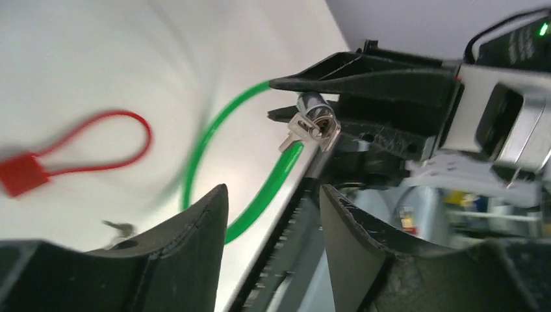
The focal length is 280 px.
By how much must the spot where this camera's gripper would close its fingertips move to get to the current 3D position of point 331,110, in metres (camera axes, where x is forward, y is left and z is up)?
(0.023, -0.035, 0.046)

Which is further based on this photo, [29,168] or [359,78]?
[29,168]

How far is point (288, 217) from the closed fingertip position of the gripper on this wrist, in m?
0.354

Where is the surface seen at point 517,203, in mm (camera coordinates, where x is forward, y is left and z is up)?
(417, -363, -69)

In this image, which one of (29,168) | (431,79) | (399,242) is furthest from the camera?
(29,168)

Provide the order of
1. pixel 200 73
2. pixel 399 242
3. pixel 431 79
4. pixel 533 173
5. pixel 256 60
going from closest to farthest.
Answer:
1. pixel 399 242
2. pixel 533 173
3. pixel 431 79
4. pixel 200 73
5. pixel 256 60

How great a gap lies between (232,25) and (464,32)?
0.481 m

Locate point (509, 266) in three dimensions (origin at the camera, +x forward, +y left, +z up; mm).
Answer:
(32, -27, -13)

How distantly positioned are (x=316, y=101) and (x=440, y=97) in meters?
0.081

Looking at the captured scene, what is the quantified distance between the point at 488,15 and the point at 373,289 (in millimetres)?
677

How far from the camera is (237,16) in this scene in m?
0.429

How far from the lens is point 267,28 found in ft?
1.550

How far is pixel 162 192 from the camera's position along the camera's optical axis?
0.340 meters

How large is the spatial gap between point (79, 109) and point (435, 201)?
106.2 centimetres

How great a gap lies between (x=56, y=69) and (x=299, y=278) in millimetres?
456

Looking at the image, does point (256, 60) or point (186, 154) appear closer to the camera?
point (186, 154)

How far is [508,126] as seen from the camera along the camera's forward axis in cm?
15.5

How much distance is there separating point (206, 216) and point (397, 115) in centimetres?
17.4

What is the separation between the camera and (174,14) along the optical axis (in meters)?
0.358

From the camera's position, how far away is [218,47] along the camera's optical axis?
0.403 metres

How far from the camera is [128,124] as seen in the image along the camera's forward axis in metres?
0.314

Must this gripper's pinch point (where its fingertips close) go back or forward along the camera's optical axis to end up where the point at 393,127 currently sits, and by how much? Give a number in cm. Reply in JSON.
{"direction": "forward", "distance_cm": 5.9}

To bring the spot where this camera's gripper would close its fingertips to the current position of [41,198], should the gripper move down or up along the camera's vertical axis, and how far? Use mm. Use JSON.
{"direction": "down", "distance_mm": 21}

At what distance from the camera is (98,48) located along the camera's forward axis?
11.68 inches

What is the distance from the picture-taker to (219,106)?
1.314ft

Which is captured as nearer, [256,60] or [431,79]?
[431,79]

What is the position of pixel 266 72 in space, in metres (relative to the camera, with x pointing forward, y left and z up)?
(0.467, 0.018, 0.142)
